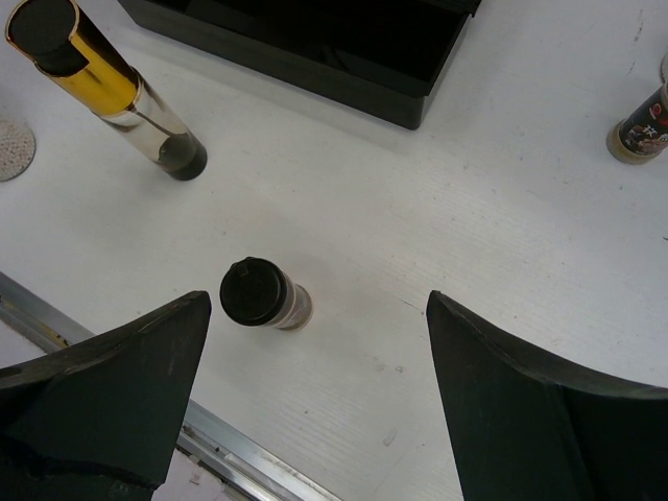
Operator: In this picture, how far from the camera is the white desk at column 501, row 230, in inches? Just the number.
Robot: 13.3
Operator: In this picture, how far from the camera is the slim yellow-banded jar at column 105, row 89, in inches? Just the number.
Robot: 9.9
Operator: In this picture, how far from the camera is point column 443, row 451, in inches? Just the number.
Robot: 12.1
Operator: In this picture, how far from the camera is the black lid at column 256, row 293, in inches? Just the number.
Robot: 9.5
